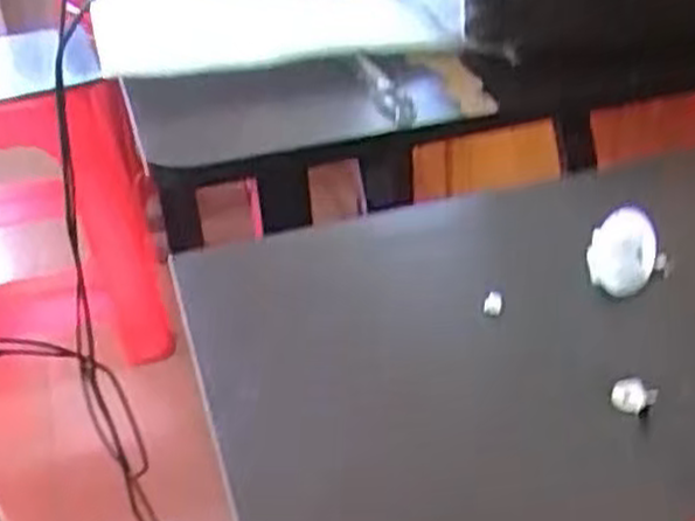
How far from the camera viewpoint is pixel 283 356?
0.546 meters

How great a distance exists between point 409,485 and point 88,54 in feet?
2.643

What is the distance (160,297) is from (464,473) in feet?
3.019

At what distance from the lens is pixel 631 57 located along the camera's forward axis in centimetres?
60.8

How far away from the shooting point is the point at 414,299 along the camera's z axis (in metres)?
0.491

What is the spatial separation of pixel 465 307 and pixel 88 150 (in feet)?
3.197

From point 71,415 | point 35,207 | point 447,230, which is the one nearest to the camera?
point 447,230

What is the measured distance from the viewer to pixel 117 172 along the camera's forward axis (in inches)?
54.49

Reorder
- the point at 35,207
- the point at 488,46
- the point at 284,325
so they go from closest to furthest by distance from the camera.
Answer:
the point at 284,325
the point at 488,46
the point at 35,207

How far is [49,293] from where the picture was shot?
1.311 meters

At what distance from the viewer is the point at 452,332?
1.687 ft

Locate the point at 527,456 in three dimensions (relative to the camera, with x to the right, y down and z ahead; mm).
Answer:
(112, 122, 566)

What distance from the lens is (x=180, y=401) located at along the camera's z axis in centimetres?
146.1

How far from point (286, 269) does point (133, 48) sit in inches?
24.55

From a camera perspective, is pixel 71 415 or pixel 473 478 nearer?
pixel 473 478

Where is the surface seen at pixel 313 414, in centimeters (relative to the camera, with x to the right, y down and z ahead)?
(-2.1, 9.6, 57.6)

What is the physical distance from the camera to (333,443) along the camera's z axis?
0.587 metres

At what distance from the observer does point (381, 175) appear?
58.3cm

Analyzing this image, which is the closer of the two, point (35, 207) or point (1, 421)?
point (1, 421)

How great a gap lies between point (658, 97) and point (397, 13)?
254mm

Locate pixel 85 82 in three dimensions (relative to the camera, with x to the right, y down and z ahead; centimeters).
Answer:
(-34.7, -23.6, 123.6)

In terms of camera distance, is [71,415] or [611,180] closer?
[611,180]

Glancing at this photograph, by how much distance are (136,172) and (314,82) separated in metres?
0.940
